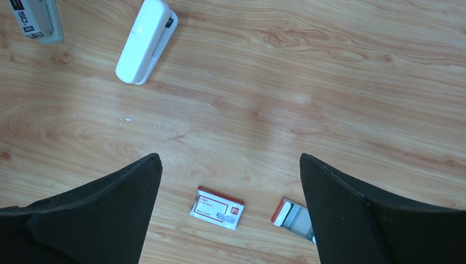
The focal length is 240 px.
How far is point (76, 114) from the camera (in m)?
0.33
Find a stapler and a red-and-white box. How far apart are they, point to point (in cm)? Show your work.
Stapler: pixel (156, 23), depth ≈ 26.4 cm
Red-and-white box: pixel (217, 208), depth ≈ 32.2 cm
Difference in the image plane ≈ 23.7 cm
Depth difference = 32.2 - 26.4 = 5.8 cm
Total distance = √(difference in the image plane² + depth difference²) = √(23.7² + 5.8²) = 24.4 cm
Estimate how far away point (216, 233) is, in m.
0.34
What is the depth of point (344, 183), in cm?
9.2
